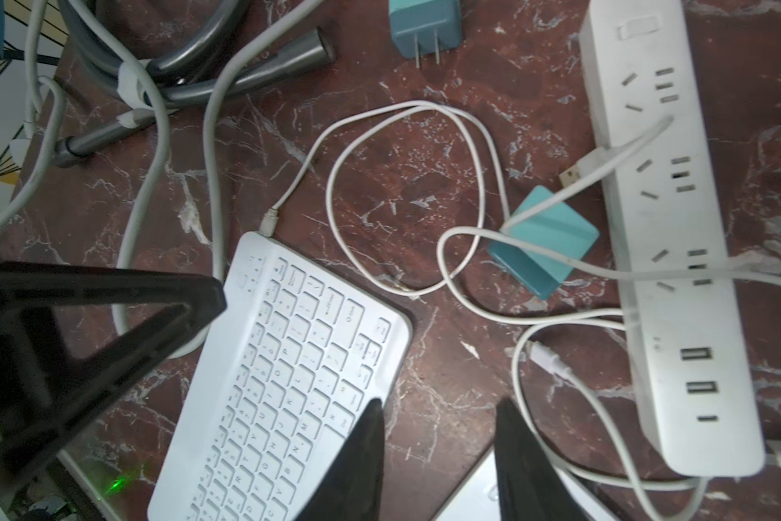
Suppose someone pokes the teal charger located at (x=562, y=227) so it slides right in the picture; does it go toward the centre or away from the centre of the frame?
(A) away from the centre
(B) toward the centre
(A) away from the centre
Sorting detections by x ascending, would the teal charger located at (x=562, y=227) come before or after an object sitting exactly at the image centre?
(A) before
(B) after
(B) after
